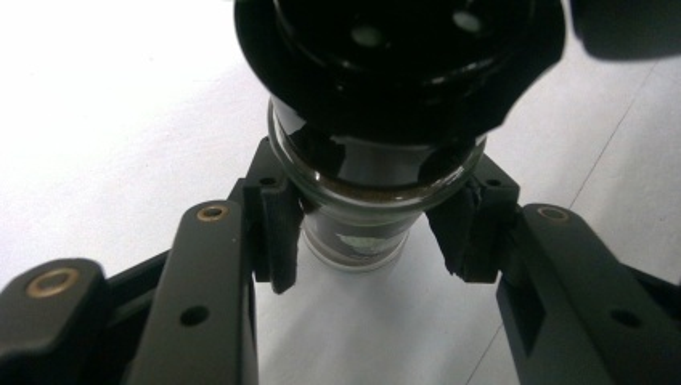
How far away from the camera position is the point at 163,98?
6.26 inches

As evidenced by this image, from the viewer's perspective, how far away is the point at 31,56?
0.166 m

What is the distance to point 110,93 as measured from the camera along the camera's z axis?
0.159 meters

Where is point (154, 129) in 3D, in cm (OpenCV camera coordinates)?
(-8.2, -2.8, 15.3)

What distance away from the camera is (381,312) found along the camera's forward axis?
0.126 m

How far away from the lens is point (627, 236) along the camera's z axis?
0.138 metres

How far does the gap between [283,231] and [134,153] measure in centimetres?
12.0

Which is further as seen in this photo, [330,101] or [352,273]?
[352,273]

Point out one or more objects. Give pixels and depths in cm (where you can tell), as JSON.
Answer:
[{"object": "wide black lid", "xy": [386, 55], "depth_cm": 3.3}, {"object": "small glass jar", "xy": [362, 182]}]

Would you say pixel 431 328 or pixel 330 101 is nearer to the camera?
pixel 330 101

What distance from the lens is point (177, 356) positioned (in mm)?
30

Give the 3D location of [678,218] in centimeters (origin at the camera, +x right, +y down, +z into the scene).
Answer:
(13.7, 1.1, 14.1)

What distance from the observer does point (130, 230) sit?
0.137 m

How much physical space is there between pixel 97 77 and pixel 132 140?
1.62 inches

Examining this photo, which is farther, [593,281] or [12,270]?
[12,270]

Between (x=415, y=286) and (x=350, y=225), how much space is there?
0.075m

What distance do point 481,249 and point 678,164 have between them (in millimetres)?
150

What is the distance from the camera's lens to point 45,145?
15.0 cm
